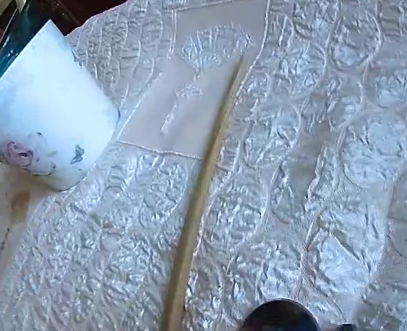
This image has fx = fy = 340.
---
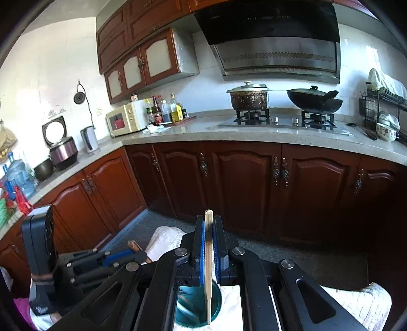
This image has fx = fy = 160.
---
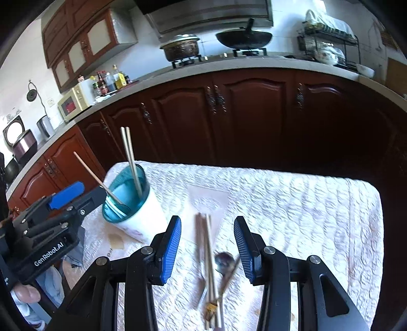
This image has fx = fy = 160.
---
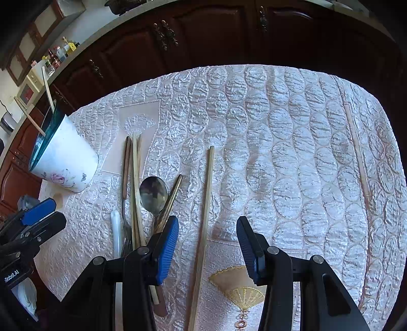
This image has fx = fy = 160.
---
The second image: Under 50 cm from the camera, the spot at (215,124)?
nope

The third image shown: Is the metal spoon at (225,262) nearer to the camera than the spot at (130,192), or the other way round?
the metal spoon at (225,262)

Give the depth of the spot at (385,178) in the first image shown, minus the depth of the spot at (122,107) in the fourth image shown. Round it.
-12 cm

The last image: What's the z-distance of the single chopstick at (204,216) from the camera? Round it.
15 cm

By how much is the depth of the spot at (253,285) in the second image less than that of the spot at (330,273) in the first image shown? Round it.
6 cm

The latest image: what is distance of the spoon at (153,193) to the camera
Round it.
17 cm

